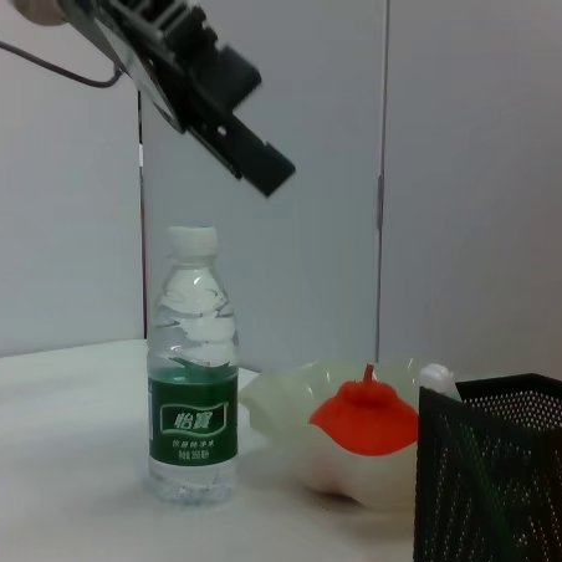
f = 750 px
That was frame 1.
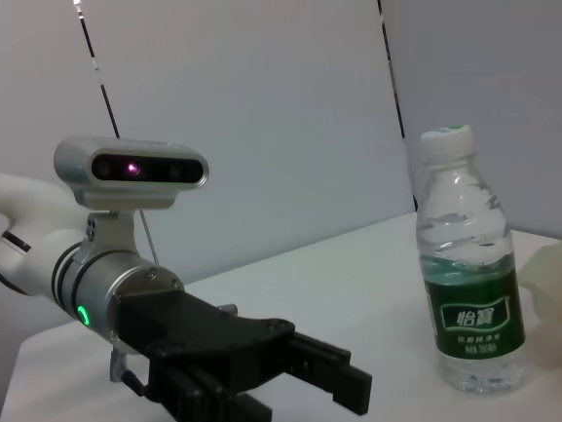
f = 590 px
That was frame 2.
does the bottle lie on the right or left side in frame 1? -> left
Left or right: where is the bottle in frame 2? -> right
